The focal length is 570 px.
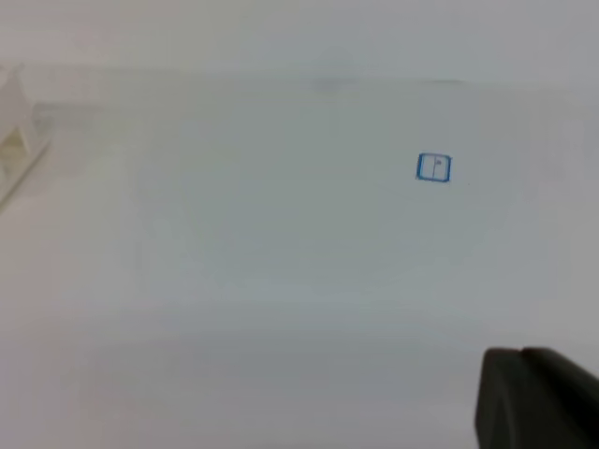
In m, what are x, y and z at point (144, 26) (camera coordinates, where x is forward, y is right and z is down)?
(0.544, -0.137, -0.203)

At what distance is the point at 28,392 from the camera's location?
272 millimetres

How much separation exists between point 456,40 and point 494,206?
215 millimetres

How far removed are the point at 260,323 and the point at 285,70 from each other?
1.078 ft

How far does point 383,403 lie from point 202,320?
10.6 centimetres

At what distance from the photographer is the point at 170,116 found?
487mm

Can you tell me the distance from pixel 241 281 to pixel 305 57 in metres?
0.304

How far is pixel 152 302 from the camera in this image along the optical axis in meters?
0.321

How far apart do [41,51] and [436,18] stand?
380 millimetres

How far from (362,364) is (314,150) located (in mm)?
214

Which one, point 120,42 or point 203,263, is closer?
point 203,263

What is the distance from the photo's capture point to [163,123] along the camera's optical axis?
0.478 metres

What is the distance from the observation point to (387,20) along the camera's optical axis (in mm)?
538

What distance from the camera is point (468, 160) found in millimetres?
466

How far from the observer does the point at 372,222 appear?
0.394m

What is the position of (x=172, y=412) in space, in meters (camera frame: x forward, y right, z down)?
(0.269, -0.055, 0.081)

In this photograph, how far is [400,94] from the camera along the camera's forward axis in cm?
55.2

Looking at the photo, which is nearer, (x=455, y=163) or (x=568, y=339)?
(x=568, y=339)

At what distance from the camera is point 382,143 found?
1.567ft

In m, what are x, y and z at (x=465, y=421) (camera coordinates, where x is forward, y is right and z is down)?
(0.277, 0.085, 0.087)

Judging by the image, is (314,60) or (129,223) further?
(314,60)
